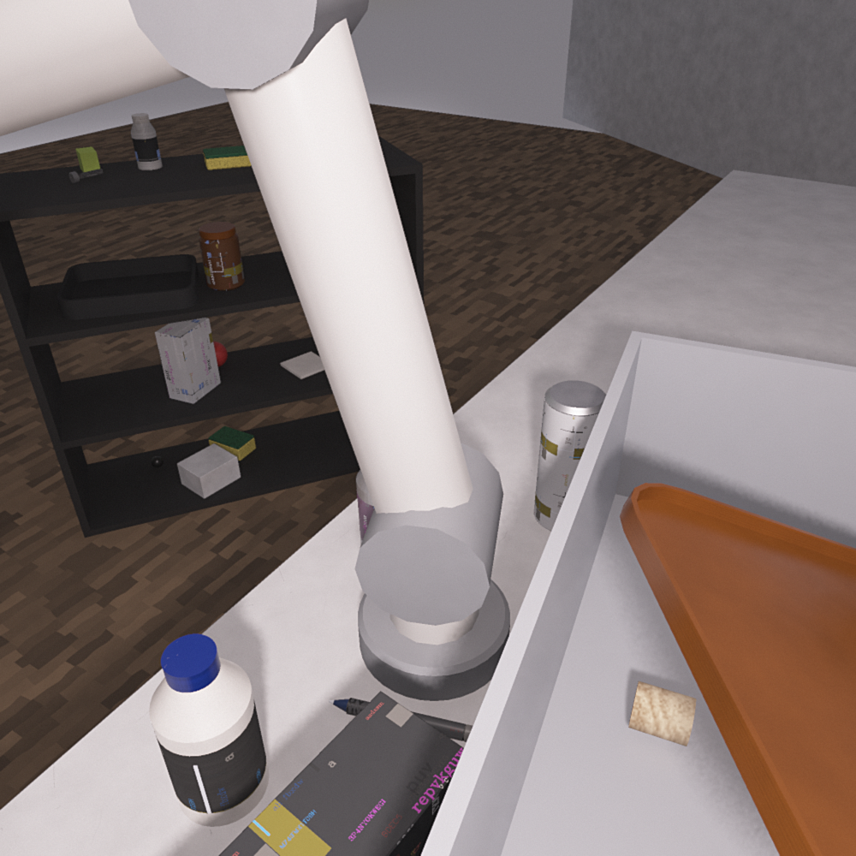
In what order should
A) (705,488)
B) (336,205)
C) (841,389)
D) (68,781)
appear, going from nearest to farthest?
(336,205)
(68,781)
(841,389)
(705,488)

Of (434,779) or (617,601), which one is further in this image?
(617,601)

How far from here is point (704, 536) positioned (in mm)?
407

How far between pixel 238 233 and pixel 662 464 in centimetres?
282.9

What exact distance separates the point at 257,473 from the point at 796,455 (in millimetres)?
1331

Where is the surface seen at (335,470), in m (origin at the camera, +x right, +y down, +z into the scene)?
(-0.218, 0.099, 1.765)

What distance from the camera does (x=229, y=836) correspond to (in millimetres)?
455

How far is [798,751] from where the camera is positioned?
0.908 feet

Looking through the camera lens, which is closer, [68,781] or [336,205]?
[336,205]

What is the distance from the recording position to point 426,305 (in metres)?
2.57

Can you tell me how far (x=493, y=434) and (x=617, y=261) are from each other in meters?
2.27

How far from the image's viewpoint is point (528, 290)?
266.7cm

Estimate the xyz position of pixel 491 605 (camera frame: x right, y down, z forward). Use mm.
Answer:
(48, 133, 562)

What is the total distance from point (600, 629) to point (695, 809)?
0.15m

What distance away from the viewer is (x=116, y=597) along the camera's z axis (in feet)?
4.78

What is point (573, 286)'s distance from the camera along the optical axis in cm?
269.7

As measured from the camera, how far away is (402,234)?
40.7 cm
